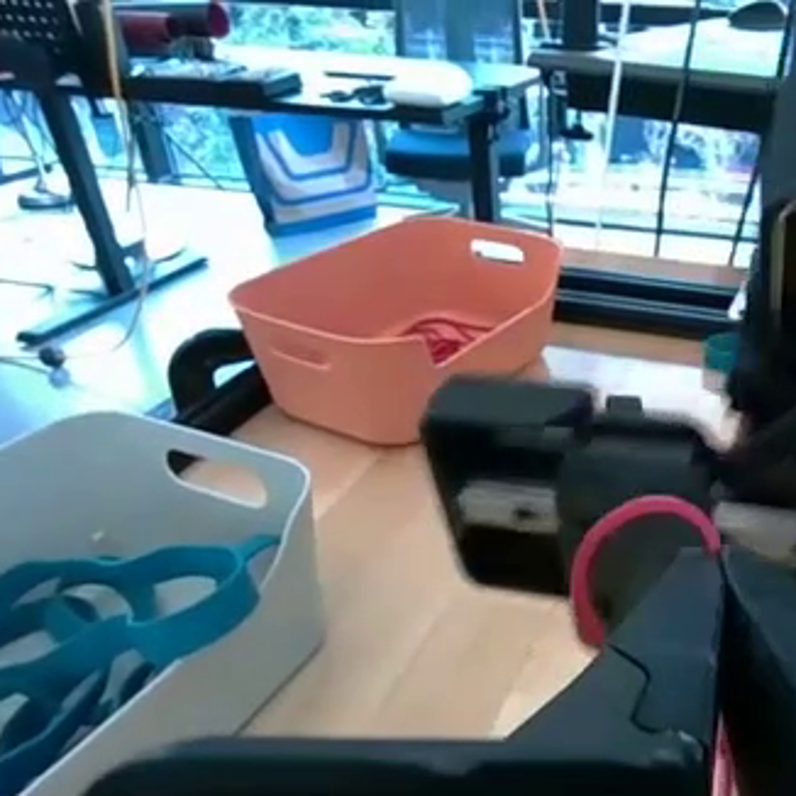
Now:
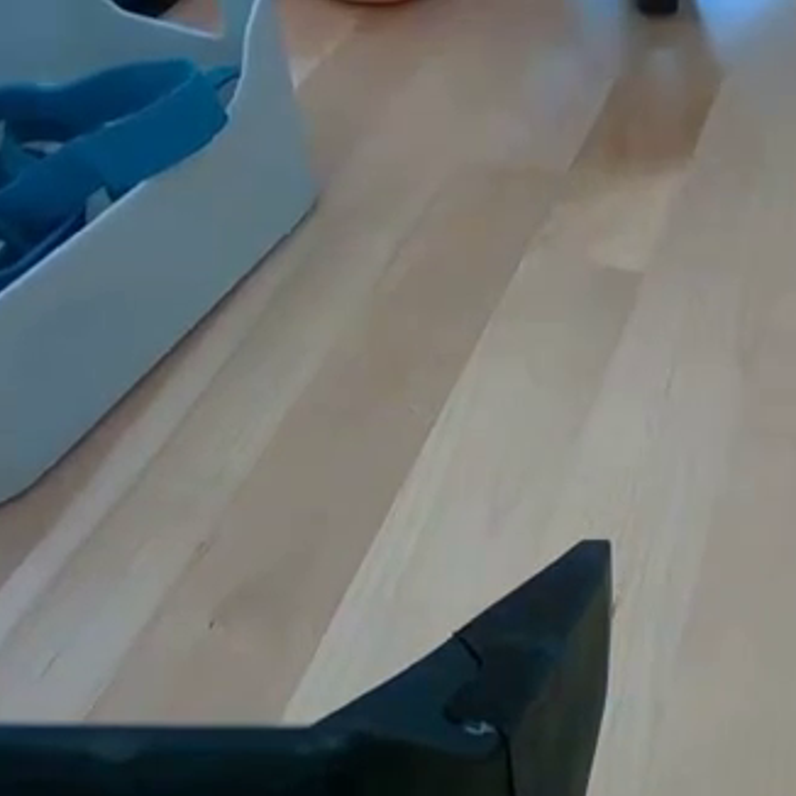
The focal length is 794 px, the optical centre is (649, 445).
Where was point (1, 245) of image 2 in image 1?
[24, 699]
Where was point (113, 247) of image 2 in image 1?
[142, 722]
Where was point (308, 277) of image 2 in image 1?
[310, 719]
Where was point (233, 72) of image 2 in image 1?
[271, 539]
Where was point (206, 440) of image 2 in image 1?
out of view
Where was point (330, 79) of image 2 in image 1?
[346, 514]
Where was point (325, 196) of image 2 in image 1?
[332, 632]
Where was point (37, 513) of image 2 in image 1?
out of view
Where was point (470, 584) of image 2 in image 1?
out of view
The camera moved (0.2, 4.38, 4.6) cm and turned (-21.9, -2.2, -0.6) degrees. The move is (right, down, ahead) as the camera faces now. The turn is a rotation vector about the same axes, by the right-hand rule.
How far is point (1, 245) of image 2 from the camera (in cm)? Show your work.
Same point in image 1: (24, 699)
Lens distortion: too large to triangulate
Estimated depth ≈ 26.2 cm
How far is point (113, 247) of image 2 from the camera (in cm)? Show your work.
Same point in image 1: (142, 722)
Lens distortion: small
Without the rotation = (142, 722) rotated by (21.9, 2.2, 0.6) degrees = (208, 401)
Shift in y = 401 − 247 = 154 px
Pixels from centre = 401 − 445 = -44 px
Depth = (focal length × move down − pixels from centre × move ahead) ÷ shift = (794 × 4.38 − (-44) × 4.6) ÷ 154 = (3477.72 − (-202.4)) ÷ 154 = 3680.12 ÷ 154 = 23.9 cm
